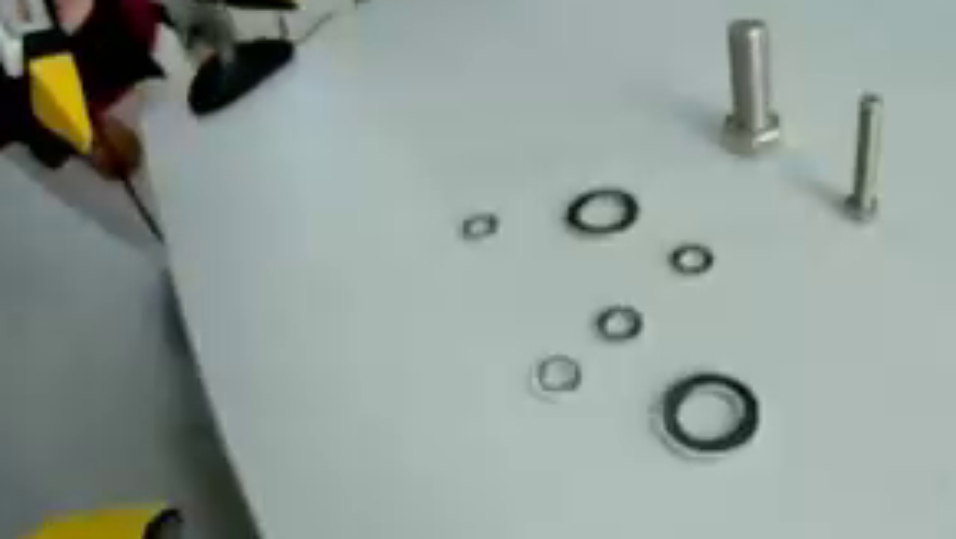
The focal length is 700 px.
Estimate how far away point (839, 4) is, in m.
0.459
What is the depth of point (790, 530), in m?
0.191
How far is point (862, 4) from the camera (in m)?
0.454
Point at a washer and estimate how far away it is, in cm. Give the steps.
Pixel: (694, 386)
Opposite edges: (658, 414), (757, 414)
Apparent size = 757 − 658 = 99 px
Actual size ≈ 3.5 cm
Distance = focal length × actual size / apparent size = 700 × 3.5 / 99 = 24.7 cm
